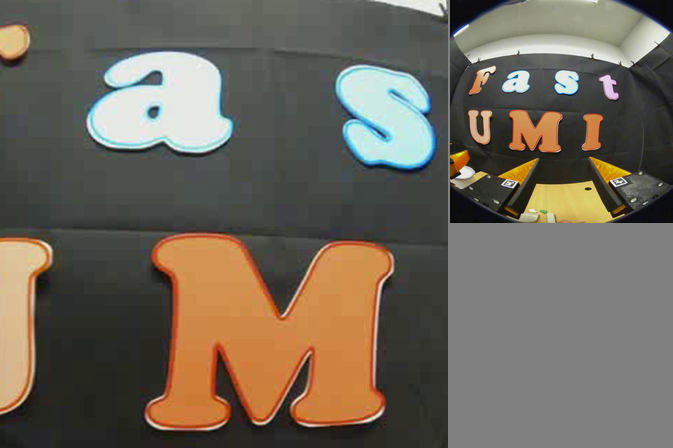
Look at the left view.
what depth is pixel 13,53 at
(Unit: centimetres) 66.0 centimetres
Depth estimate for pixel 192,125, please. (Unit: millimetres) 668 millimetres
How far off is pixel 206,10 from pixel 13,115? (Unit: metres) 0.406 metres
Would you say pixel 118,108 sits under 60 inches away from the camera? yes
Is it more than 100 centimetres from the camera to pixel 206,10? no
